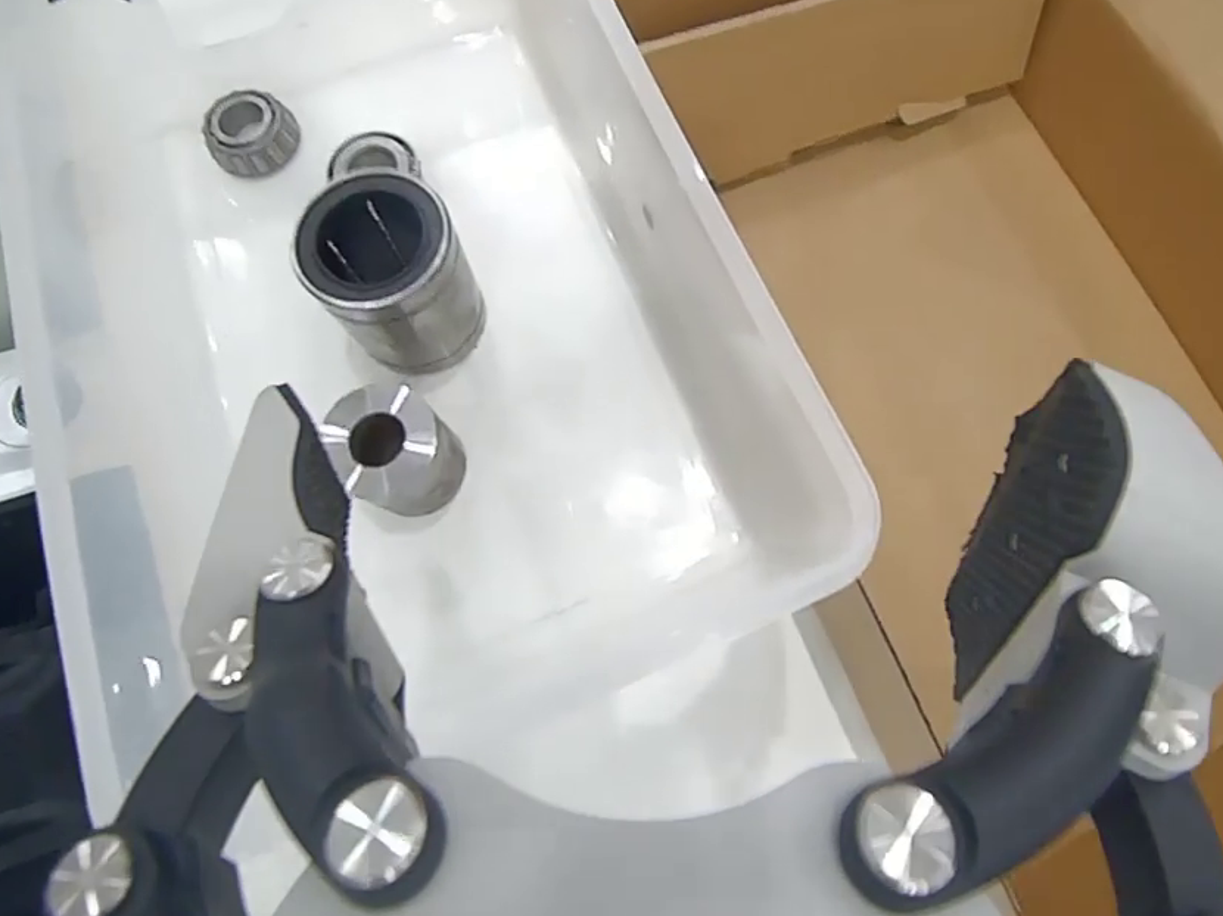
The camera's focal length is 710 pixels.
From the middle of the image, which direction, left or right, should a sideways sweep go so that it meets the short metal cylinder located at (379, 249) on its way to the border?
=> left
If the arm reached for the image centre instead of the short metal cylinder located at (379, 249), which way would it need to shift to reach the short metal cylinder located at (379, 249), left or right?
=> left
